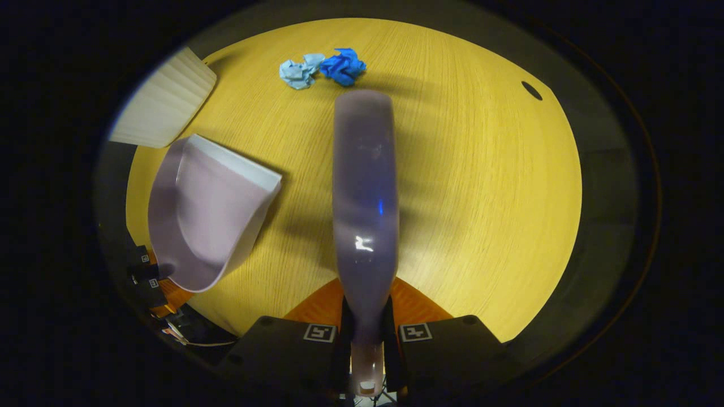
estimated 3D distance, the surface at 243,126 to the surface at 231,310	27.5cm.
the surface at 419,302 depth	9.1cm.
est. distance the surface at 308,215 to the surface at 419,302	11.7cm.
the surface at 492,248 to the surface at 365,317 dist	14.1cm.
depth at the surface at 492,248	14.2cm.
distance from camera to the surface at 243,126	15.2cm.
